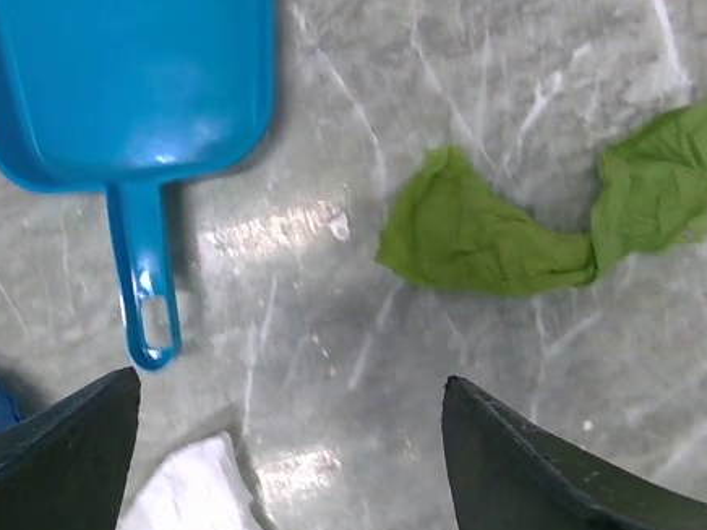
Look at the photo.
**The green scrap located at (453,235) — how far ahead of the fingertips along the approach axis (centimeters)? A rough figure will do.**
The green scrap located at (453,235) is 10 cm ahead.

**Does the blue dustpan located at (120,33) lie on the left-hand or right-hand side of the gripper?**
For the blue dustpan located at (120,33), it's left.

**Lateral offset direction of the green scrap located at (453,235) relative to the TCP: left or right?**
I'd say right.

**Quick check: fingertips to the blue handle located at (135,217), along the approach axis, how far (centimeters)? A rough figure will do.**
Around 10 cm to go.

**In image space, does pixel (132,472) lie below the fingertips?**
Yes.

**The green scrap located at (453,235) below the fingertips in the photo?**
No.

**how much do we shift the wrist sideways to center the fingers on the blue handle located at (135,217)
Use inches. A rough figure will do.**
Maybe 3 in to the left.

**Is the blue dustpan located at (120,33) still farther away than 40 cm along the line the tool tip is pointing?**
no

